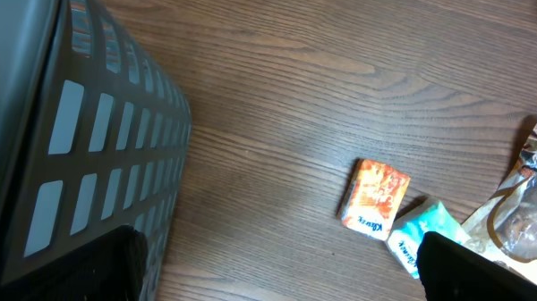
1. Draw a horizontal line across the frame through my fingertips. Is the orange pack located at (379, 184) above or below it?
above
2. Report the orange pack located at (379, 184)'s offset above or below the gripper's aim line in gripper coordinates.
10.5 cm down
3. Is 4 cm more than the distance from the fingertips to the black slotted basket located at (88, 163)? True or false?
false
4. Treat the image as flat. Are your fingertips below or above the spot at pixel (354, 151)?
below
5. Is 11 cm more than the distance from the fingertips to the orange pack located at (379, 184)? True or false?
false
